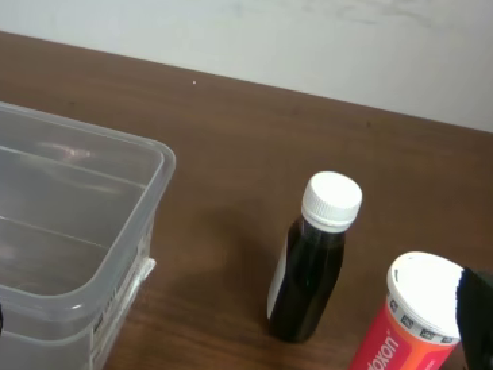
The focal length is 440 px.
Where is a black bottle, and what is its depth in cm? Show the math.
Pixel: (312, 255)
Endpoints: (284, 248), (339, 266)
Apparent size = sqrt((339 - 284)^2 + (266 - 248)^2) = 58 px
Actual size: about 3.2 cm
Distance = focal length * actual size / apparent size = 440 * 3.2 / 58 = 24.3 cm
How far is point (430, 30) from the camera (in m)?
0.565
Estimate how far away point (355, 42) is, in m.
0.588
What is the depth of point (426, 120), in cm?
61.0
